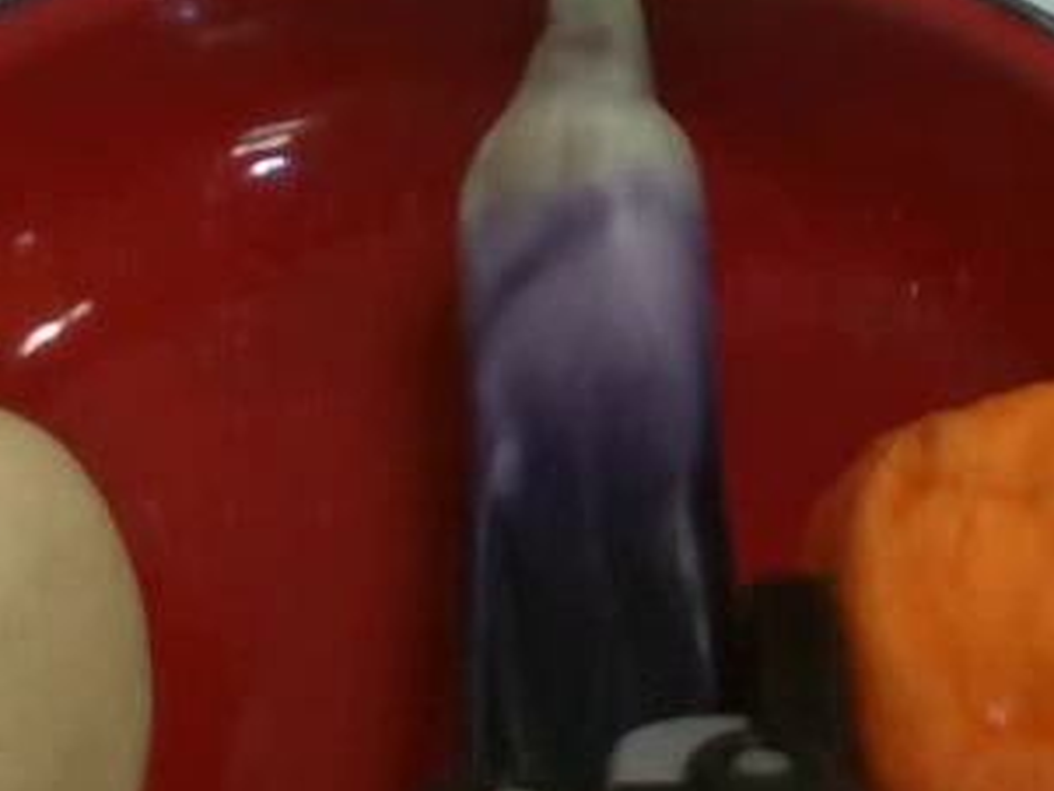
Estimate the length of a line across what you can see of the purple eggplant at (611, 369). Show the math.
Actual size ≈ 2.6 cm
Edges: (473, 372), (712, 368)
Size in pixels = √((712 − 473)² + (372 − 368)²) = 239 px
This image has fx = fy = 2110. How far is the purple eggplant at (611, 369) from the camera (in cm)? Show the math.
Depth = focal length × actual size ÷ size in pixels = 2110 × 2.6 ÷ 239 = 23.0 cm
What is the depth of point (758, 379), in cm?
25.9
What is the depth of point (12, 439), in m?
0.228
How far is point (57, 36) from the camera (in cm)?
25.6
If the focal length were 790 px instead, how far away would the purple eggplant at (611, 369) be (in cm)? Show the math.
Depth = focal length × actual size ÷ size in pixels = 790 × 2.6 ÷ 239 = 8.6 cm
